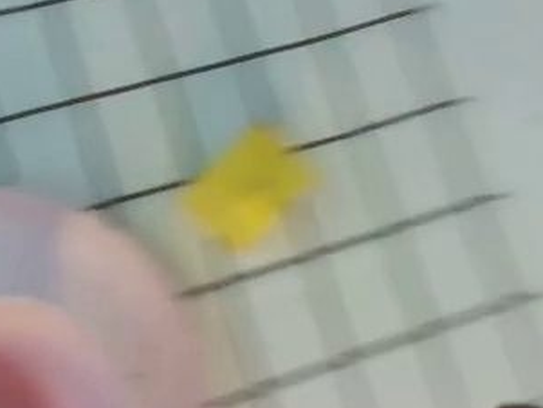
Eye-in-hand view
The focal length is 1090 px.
> Between the spot at pixel (114, 316) and the spot at pixel (489, 226), what's closest to the camera?
the spot at pixel (114, 316)
> Does the spot at pixel (20, 296) sit beyond the 20cm mark from the camera?
yes
> i need the depth for the spot at pixel (253, 235)
Give it in centimeters. Round it.
50cm
> For this image, determine the depth of the spot at pixel (248, 145). Give it in centimeters. Round it.
50cm
